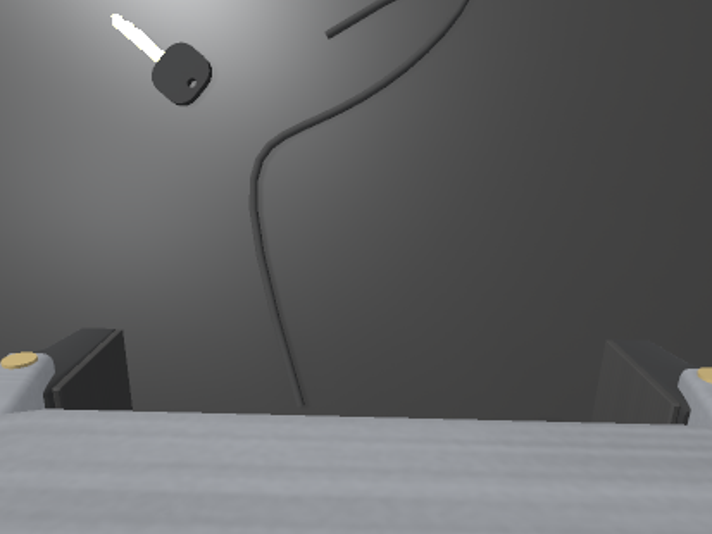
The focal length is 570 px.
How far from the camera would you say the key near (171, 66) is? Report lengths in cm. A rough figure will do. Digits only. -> 24
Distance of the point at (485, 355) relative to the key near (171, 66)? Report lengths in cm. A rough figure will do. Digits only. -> 17
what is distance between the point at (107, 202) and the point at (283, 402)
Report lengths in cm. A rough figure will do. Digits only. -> 11
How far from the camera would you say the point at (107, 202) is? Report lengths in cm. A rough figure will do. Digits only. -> 24
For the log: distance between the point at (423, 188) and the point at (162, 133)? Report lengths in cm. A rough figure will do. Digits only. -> 11
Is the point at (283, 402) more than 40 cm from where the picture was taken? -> no
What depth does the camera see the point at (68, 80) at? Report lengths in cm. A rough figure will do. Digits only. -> 25
